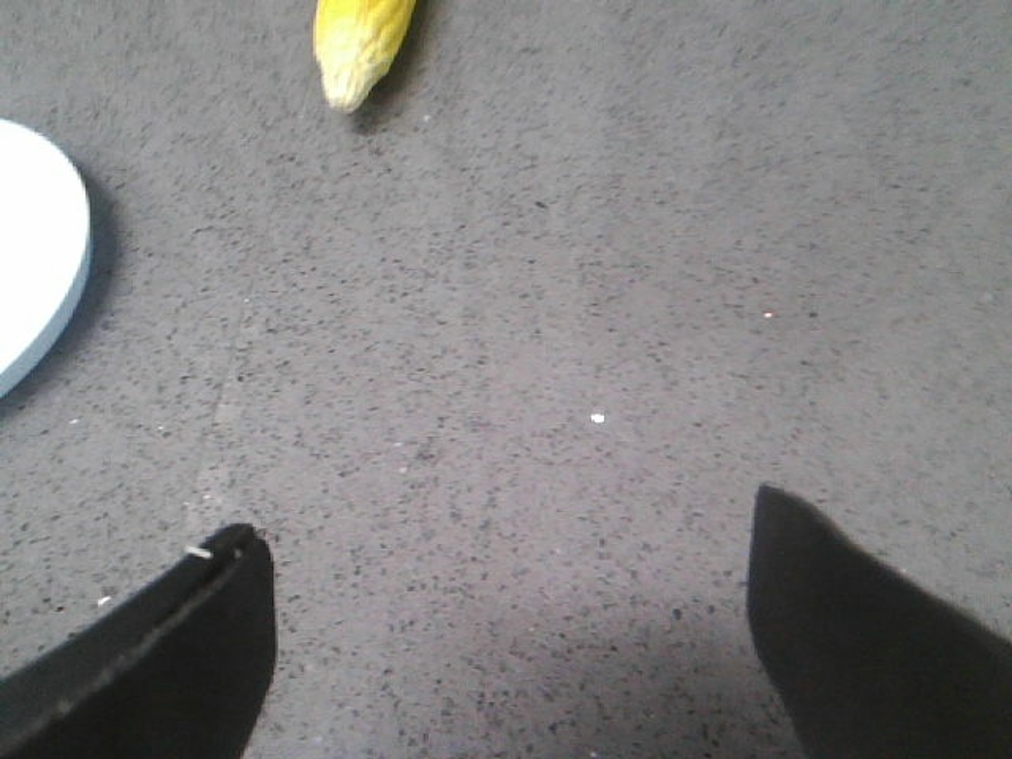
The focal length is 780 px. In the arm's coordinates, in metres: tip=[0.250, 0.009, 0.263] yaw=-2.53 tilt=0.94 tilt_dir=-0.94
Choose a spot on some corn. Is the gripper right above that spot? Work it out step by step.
Corn: at (356, 32)
Where the gripper would land: (543, 732)
Offset right in the picture ≈ -0.073 m
Offset up in the picture ≈ 0.293 m
Picture right, in the arm's axes = (cos(yaw), sin(yaw)) = (cos(-2.53), sin(-2.53)) = (-0.819, -0.574)
Picture up, in the arm's axes = (-sin(yaw), cos(yaw)) = (0.574, -0.819)
Move = offset right · picture right + offset up · picture up = -0.073 · (-0.819, -0.574) + 0.293 · (0.574, -0.819) = (0.228, -0.198) m
Goal = tip + move = (0.250, 0.009) + (0.228, -0.198) = (0.478, -0.189) m
Length of the move = √(0.228² + (-0.198)²) = 0.302 m
Lined up (within 0.02 m)? 0.302 ≥ 0.02, so no
